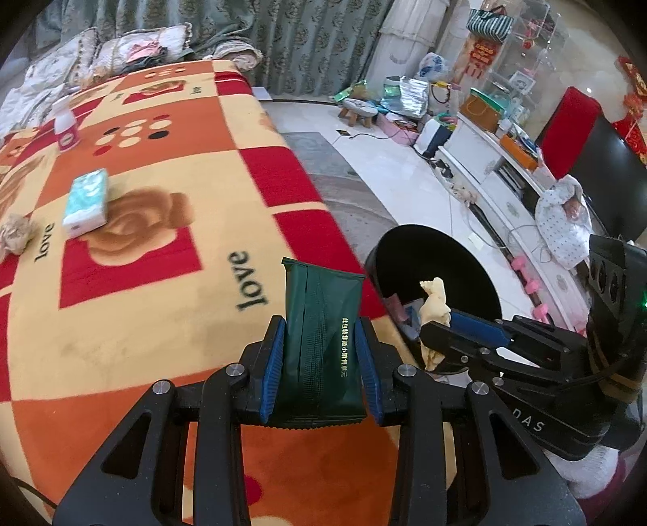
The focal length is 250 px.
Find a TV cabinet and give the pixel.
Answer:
(505, 170)

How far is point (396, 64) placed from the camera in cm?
152.5

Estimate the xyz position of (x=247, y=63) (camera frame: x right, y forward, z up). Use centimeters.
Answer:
(-34.5, 86.1, 95.6)

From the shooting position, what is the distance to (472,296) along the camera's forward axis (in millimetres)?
316

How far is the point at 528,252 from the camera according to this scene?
105.8 centimetres

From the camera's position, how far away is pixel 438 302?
0.526ft

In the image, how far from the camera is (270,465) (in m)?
0.121

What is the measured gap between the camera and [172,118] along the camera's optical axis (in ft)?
1.061

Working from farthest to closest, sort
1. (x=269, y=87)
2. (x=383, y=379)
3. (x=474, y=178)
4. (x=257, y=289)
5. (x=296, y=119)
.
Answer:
(x=269, y=87), (x=296, y=119), (x=474, y=178), (x=257, y=289), (x=383, y=379)

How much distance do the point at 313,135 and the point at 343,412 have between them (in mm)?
1510

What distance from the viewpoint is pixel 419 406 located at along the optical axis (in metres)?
0.060

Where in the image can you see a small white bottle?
(67, 129)

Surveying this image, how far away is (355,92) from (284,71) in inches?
23.75

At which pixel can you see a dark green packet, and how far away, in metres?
(321,323), 0.115 metres

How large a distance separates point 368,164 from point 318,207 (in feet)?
3.902

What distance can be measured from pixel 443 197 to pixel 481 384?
1506mm

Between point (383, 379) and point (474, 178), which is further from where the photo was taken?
point (474, 178)

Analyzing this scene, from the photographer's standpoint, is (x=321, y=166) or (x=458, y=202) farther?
(x=458, y=202)

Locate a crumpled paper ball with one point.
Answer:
(15, 237)

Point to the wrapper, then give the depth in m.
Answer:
[435, 299], 0.163 m

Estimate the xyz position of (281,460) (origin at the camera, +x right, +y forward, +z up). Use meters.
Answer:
(-0.025, 0.125, -0.128)

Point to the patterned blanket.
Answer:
(141, 283)

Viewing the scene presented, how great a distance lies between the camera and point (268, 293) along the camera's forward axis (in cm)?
19.4
